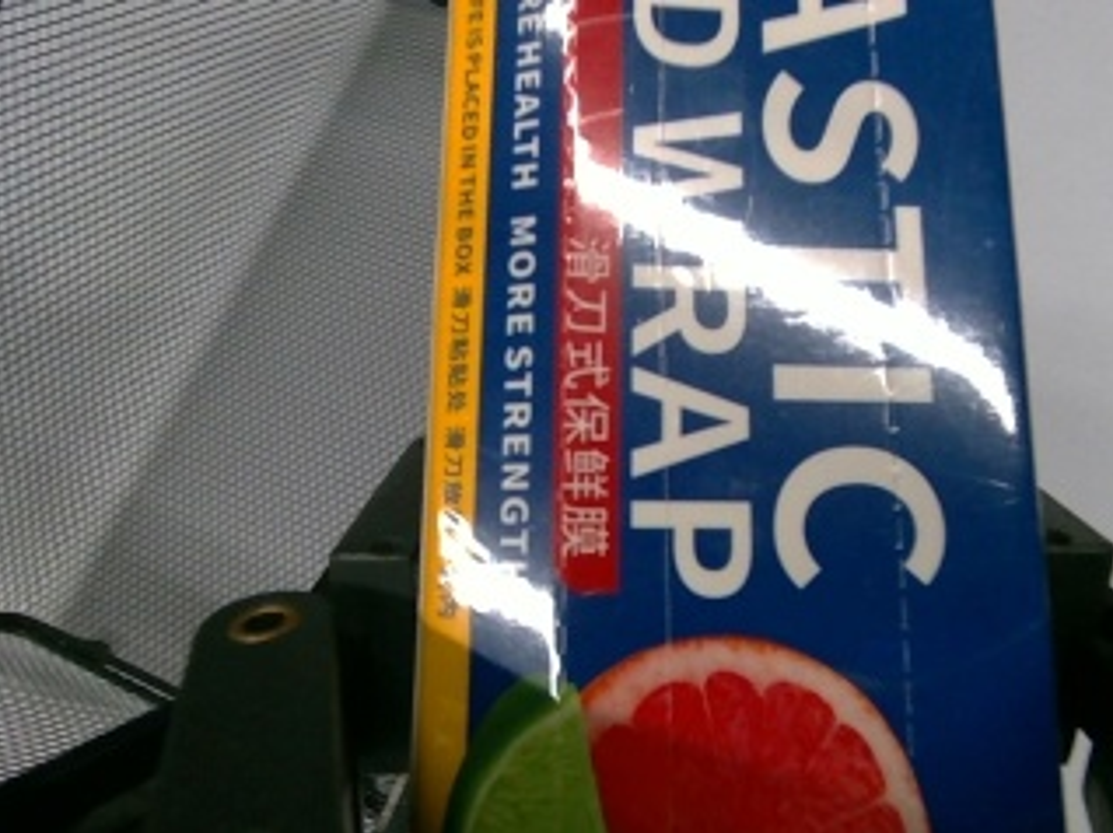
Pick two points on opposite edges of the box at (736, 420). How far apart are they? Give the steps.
Actual size ~ 5.6 cm
Opposite edges: (428, 420), (1027, 420)
Apparent size = 1027 - 428 = 599 px
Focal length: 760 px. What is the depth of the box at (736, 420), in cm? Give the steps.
Distance from the camera = focal length * actual size / apparent size = 760 * 5.6 / 599 = 7.1 cm
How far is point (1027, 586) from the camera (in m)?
0.07
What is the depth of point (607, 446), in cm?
7.2
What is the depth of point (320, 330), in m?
0.29
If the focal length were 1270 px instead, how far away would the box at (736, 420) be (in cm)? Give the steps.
Distance from the camera = focal length * actual size / apparent size = 1270 * 5.6 / 599 = 11.9 cm
